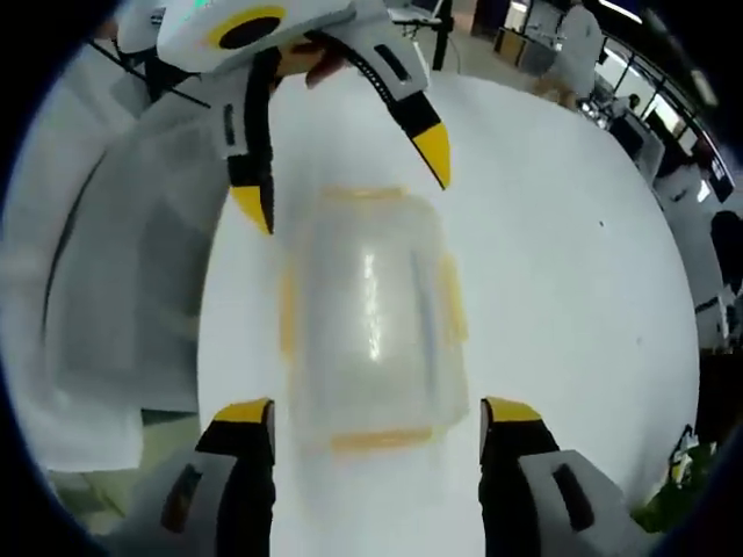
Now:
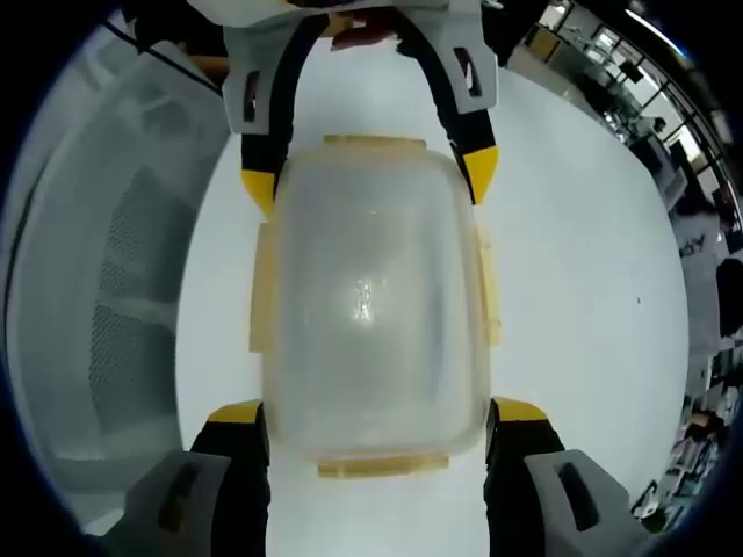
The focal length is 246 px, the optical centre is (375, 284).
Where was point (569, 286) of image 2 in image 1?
[511, 205]
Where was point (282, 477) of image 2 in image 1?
[281, 361]
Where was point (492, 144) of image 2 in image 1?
moved
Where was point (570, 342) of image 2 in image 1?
[523, 244]
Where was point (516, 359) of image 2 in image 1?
[468, 251]
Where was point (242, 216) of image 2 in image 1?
hidden
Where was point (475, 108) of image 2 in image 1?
moved
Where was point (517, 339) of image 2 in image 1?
[465, 237]
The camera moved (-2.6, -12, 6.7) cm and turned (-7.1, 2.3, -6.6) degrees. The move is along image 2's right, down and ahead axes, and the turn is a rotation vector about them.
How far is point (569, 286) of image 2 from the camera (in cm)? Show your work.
Same point in image 1: (511, 205)
Lens distortion: too large to triangulate
Depth ≈ 20.3 cm
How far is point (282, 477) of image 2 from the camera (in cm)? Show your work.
Same point in image 1: (281, 361)
Lens distortion: too large to triangulate
Depth ≈ 14.0 cm
